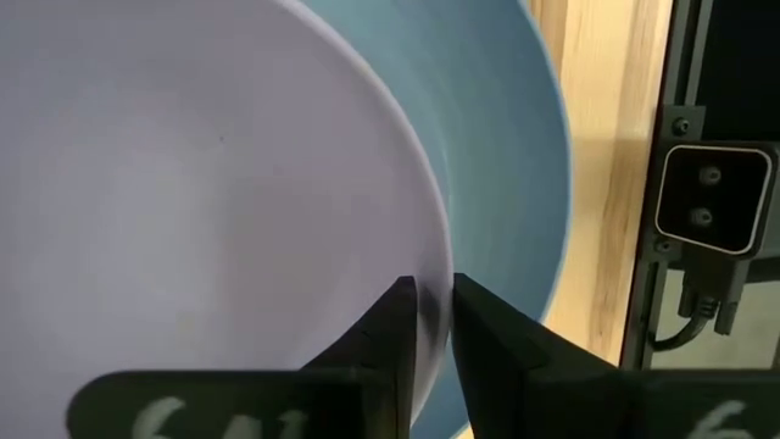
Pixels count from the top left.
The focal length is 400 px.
Please estimate how far the plate at pixel x=223, y=209 lies ahead of the gripper tips along its pointing axis. In m, please. No need to be exact. Just the number. 0.04
Left or right: where is the plate at pixel x=223, y=209 relative to the jaws? left
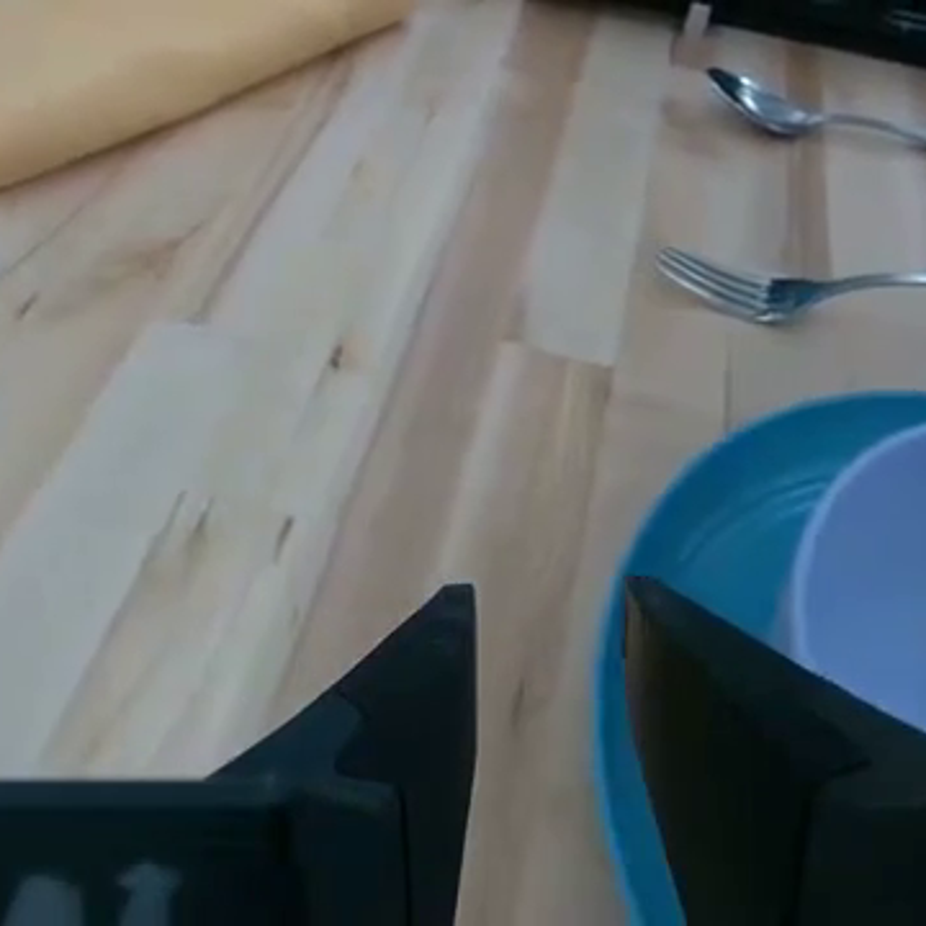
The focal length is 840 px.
Please estimate how far the thin silver utensil at pixel x=760, y=104 lies ahead of the gripper tips along its pointing axis. In m, please. No need to be exact. Just the number. 0.37
Left or right: where is the plate at pixel x=713, y=544 relative to the jaws? right
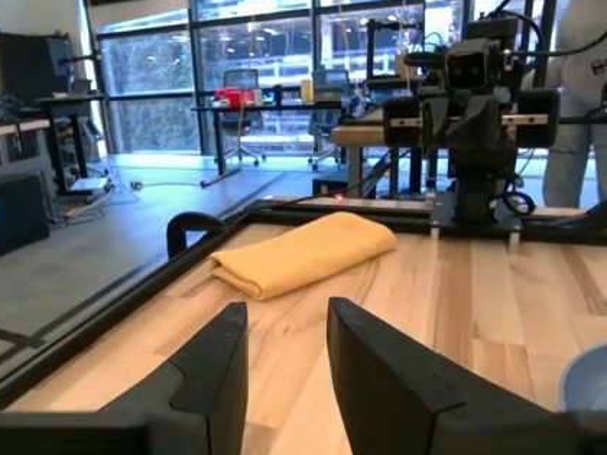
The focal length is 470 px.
Please estimate how far the plate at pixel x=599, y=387 lies ahead of the gripper tips along its pointing axis. In m, please. No need to be exact. Just the number. 0.19
Left or right: where is the plate relative to the jaws? right
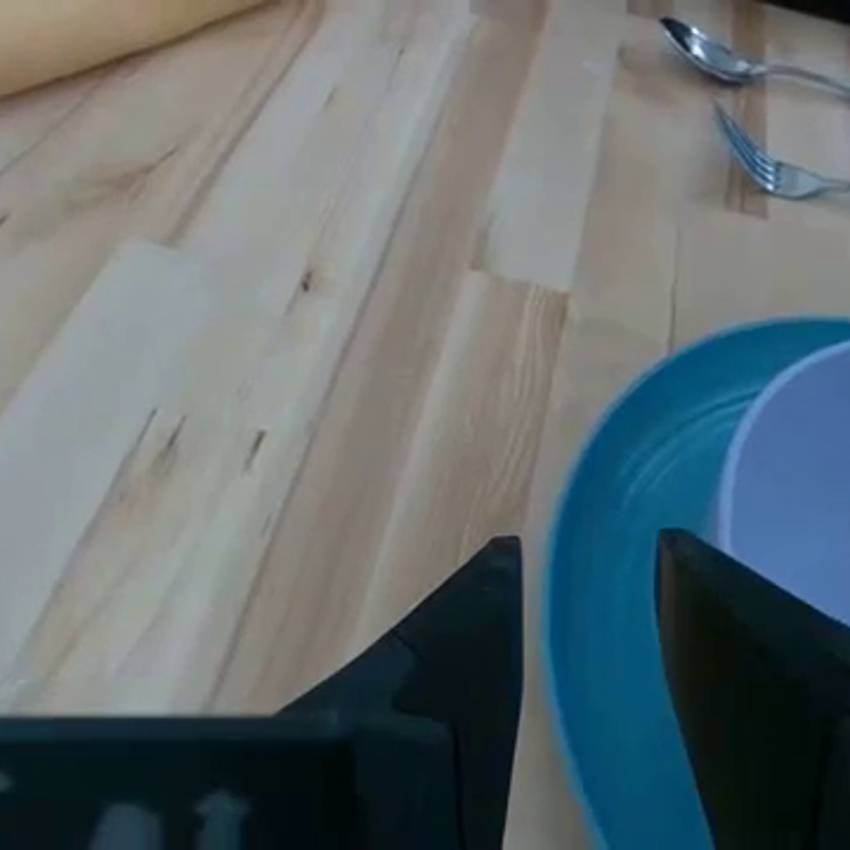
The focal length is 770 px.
Please estimate how far the thin silver utensil at pixel x=721, y=62 lies ahead of the gripper tips along its pointing axis. In m, please. No need to be exact. Just the number. 0.38
Left or right: where is the silver fork relative to the jaws? right
